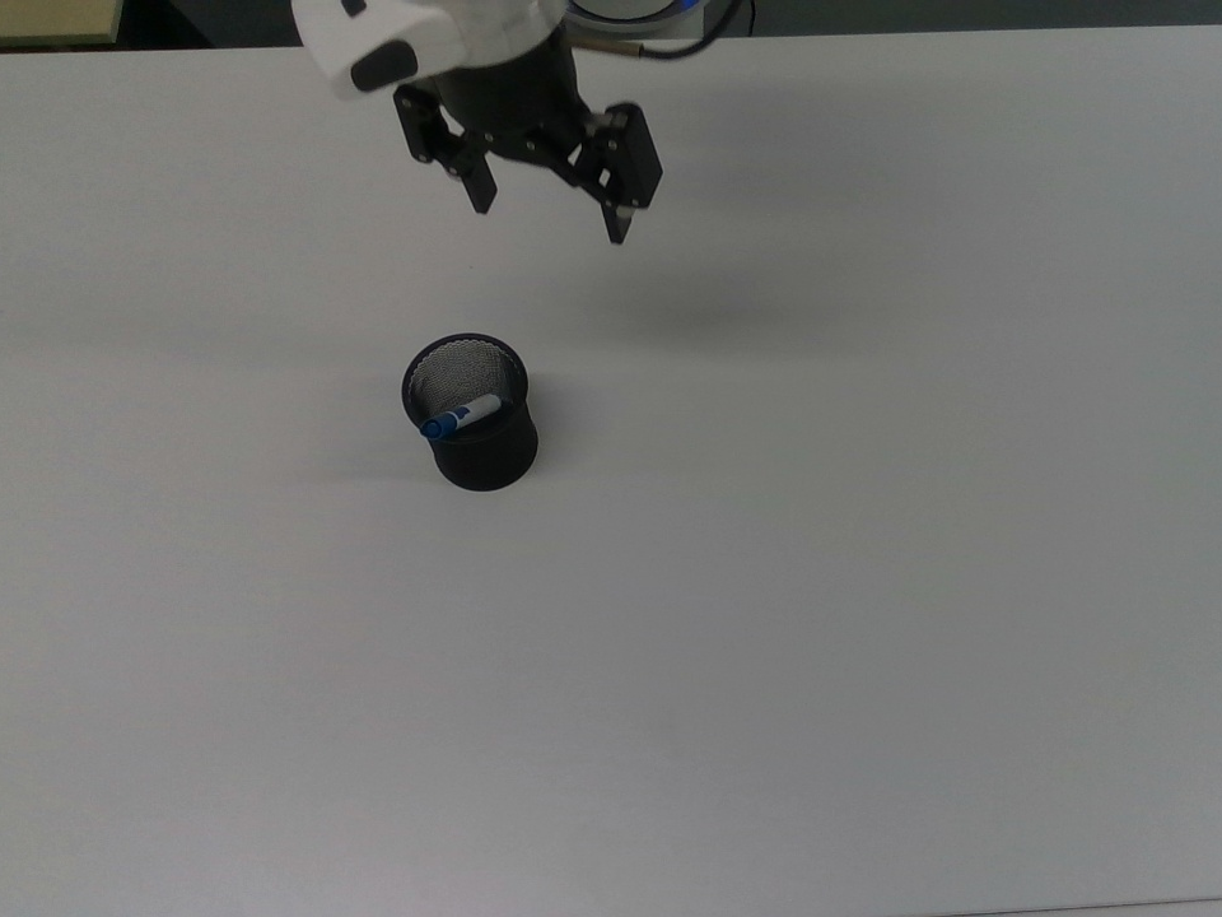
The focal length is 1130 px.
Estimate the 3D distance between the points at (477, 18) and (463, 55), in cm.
2.5
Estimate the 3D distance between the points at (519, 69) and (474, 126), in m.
0.048
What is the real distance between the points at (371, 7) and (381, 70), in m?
0.028
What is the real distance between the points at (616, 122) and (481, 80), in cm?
8.0
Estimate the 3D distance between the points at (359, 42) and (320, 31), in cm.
2.5
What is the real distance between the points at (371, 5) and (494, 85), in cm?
7.0
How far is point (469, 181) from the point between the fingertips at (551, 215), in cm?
5.5
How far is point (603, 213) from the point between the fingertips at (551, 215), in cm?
5.6
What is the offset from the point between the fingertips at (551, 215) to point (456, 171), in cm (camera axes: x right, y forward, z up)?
-5.3, -3.4, 2.0
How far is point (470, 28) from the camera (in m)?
0.528
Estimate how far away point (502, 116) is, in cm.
58.9
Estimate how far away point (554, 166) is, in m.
0.643
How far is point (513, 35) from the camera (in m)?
0.539
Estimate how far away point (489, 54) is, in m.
0.544
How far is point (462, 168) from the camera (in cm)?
68.3
